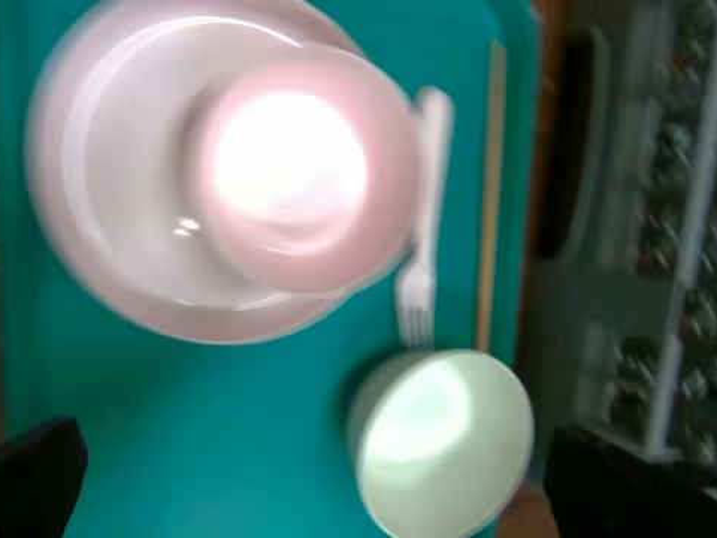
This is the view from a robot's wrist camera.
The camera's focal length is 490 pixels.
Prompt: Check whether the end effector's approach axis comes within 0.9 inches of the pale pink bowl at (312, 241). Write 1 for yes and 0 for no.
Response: 0

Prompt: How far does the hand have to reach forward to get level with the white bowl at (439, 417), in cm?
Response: 18.2 centimetres

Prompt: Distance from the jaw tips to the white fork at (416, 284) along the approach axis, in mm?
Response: 203 millimetres

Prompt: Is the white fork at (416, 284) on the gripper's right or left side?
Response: right

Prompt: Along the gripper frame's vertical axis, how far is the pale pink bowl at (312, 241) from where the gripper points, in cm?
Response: down 3.8 centimetres

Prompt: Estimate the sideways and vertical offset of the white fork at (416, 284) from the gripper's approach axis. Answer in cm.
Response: right 6.3 centimetres and down 7.2 centimetres

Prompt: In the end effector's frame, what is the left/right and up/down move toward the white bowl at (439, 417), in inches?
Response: right 3.3 inches and down 6.4 inches

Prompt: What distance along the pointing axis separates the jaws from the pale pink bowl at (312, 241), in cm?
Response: 19.2 centimetres

